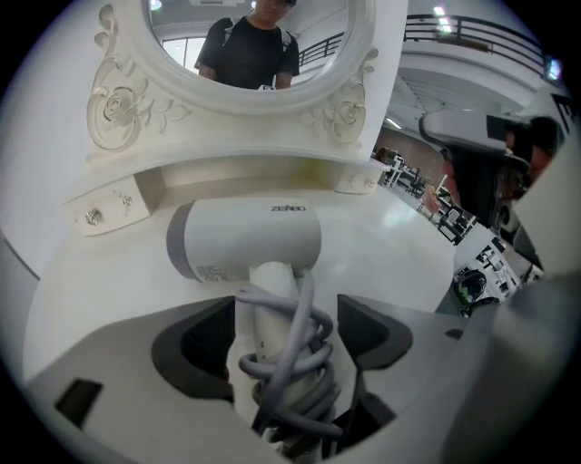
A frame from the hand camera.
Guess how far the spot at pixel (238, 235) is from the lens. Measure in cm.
8.5 cm

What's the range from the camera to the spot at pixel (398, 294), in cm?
14.4 cm

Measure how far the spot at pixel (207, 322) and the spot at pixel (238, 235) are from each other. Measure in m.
0.057 m

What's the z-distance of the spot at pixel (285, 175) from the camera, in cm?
35.9 cm

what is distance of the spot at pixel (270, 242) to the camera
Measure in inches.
3.6 in

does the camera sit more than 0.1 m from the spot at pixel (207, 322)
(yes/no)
no

